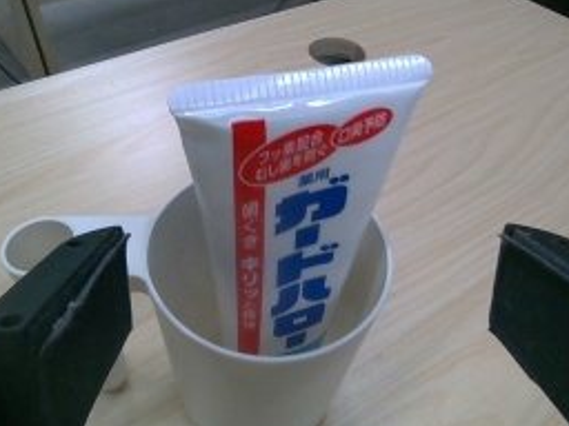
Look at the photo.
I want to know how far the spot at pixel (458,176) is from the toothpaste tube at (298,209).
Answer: Around 22.7 cm.
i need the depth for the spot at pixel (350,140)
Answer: Around 11.6 cm.
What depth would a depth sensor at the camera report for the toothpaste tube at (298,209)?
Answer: Around 12.5 cm.
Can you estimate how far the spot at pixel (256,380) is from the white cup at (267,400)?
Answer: Around 1.8 cm.
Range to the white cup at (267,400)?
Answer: Around 14.5 cm.
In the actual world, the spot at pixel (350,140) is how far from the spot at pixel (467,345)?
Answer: Around 16.7 cm.
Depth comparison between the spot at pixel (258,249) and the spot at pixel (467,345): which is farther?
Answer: The spot at pixel (467,345).
